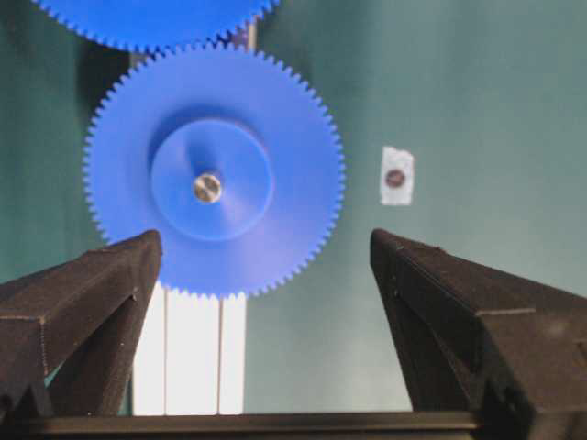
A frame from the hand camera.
breadth of the small gear at (215,150) - 12.3 centimetres
camera range to the small gear at (215,150) - 26.6 centimetres
